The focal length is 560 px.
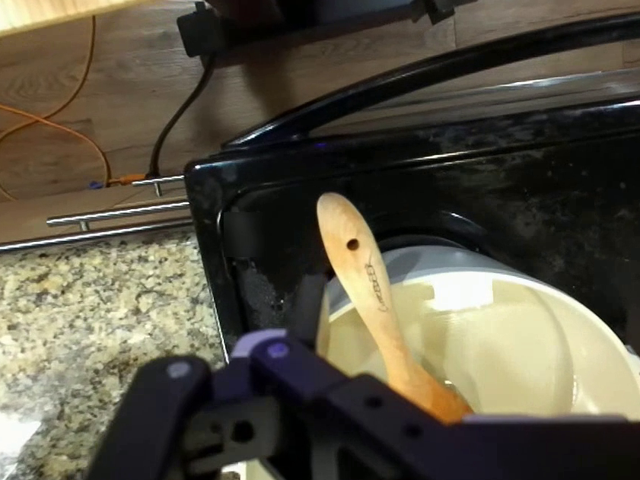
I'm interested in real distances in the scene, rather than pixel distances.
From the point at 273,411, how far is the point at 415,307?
29.3 cm

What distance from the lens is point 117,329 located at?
0.486 meters

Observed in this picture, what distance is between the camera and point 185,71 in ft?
4.105

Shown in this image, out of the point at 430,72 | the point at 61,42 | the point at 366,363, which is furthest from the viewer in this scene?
the point at 61,42

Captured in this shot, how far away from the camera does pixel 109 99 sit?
1.268 metres

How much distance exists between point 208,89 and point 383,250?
38.05 inches

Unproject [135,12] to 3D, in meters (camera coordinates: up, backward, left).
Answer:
(0.479, -1.225, 0.383)

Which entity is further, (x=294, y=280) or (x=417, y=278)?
(x=294, y=280)

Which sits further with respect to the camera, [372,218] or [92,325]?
[92,325]

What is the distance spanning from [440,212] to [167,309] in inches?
9.50

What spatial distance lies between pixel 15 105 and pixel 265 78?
1.748 feet

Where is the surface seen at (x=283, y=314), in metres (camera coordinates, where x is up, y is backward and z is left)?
(-0.056, -0.426, 0.027)

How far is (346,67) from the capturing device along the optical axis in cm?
124.2

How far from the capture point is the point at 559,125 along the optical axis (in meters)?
0.384

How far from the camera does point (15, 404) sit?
1.651ft

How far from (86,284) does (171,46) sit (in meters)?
0.896

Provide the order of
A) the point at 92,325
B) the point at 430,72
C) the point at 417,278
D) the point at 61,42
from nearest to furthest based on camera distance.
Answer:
the point at 417,278 → the point at 430,72 → the point at 92,325 → the point at 61,42

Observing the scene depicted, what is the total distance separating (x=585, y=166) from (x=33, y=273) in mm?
440

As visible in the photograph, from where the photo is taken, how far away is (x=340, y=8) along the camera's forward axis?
3.702 feet

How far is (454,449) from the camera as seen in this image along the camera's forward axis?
0.251 ft

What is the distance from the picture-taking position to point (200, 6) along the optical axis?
1168 millimetres

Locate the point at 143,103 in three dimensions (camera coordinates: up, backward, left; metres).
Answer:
(0.298, -1.269, 0.381)

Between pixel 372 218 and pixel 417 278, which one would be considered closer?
pixel 417 278
